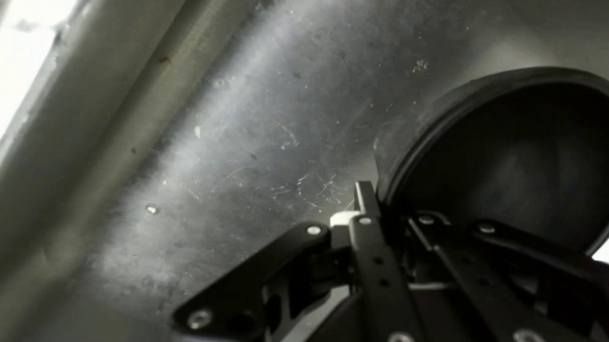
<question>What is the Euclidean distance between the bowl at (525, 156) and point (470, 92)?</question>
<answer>Approximately 6.5 cm.</answer>
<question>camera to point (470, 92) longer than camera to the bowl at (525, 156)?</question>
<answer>No.</answer>
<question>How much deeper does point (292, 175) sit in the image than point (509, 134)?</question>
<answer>Approximately 11.7 cm.</answer>
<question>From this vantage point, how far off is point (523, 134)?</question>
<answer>Approximately 16.7 cm.</answer>
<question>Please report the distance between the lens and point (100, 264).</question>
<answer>Approximately 29.4 cm.</answer>
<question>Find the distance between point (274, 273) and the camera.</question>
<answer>Approximately 10.1 cm.</answer>
